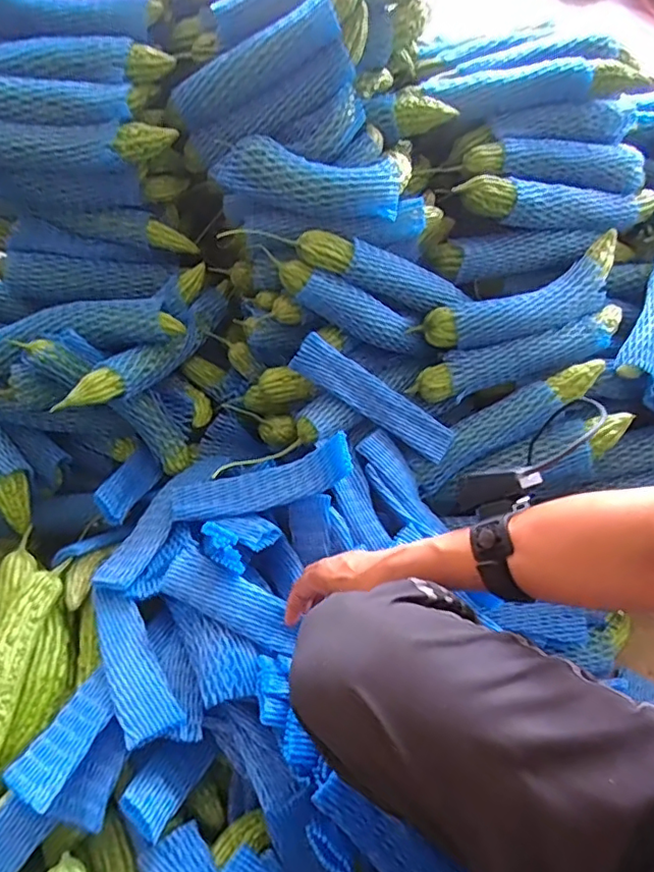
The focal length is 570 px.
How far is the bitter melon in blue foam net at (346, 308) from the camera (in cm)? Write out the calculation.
Opposite edges: (265, 256), (432, 351)
Physical size ≈ 25.1 cm
Apparent size = √((432 - 265)² + (351 - 256)²) = 192 px
Depth = focal length · physical size / apparent size = 570 · 25.1 / 192 = 74.5 cm
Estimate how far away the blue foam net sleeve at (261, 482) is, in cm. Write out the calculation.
Opposite edges: (174, 519), (349, 455)
Physical size ≈ 22.2 cm
Apparent size = √((349 - 174)² + (519 - 455)²) = 186 px
Depth = focal length · physical size / apparent size = 570 · 22.2 / 186 = 68.0 cm
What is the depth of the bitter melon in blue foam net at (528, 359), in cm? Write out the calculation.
Opposite edges: (408, 390), (619, 327)
Physical size ≈ 30.0 cm
Apparent size = √((619 - 408)² + (390 - 327)²) = 220 px
Depth = focal length · physical size / apparent size = 570 · 30.0 / 220 = 77.7 cm
